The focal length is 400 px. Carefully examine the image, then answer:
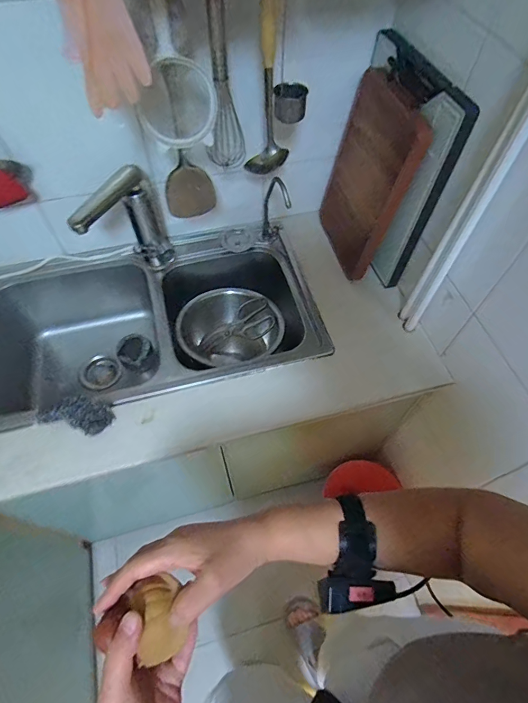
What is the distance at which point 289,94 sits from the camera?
0.64m

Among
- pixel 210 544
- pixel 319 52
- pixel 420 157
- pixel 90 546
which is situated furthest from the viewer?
pixel 90 546

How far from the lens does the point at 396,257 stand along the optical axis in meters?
0.85

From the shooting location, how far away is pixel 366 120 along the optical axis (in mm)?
767

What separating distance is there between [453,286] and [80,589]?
127.7 centimetres

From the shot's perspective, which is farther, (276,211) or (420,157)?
(276,211)

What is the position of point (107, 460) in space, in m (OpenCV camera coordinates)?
(-0.271, 0.188, 0.689)

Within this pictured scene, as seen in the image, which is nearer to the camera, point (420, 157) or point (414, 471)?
point (420, 157)

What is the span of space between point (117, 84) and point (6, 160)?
1.271ft

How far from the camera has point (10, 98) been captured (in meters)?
0.68

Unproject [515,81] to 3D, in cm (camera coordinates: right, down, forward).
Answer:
(33.1, -35.6, 52.3)

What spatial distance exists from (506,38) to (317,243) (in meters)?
0.45

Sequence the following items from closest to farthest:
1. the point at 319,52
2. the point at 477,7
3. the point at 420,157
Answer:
the point at 477,7 → the point at 420,157 → the point at 319,52

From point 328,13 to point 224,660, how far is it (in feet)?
5.02

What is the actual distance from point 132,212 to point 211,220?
0.658 ft

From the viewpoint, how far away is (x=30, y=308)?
3.264 ft

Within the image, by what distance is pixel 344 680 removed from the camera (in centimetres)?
43.2

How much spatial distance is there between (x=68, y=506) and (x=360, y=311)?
41.13 inches

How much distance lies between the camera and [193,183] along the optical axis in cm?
73.8

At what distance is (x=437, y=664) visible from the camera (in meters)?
0.31

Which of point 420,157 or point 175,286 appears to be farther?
point 175,286

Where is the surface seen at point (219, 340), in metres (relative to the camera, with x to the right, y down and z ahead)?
(-0.110, -0.027, 0.988)

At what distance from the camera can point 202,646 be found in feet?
3.55
